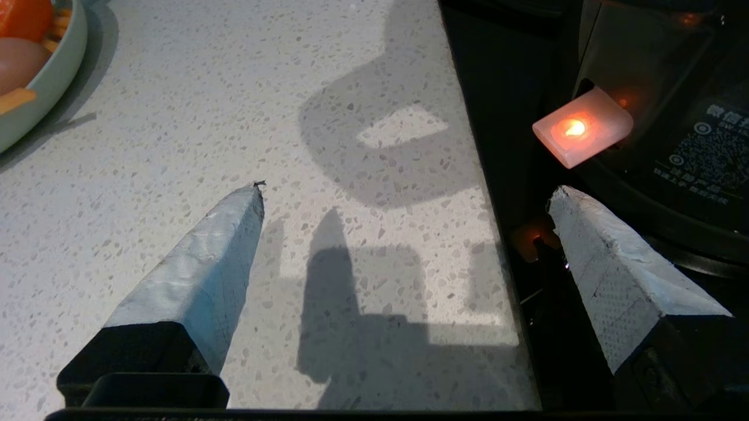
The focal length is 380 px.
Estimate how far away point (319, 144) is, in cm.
19.5
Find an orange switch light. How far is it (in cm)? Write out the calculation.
Position in the image: (591, 123)
Edges: (569, 102), (598, 152)
Apparent span = √((598 − 569)² + (152 − 102)²) = 58 px
Physical span ≈ 1.7 cm
Depth = focal length × physical span / apparent span = 380 × 1.7 / 58 = 11.1 cm
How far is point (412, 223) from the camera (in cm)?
16.3
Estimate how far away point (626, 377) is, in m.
0.08
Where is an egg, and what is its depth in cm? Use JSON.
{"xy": [24, 56], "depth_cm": 23.7}
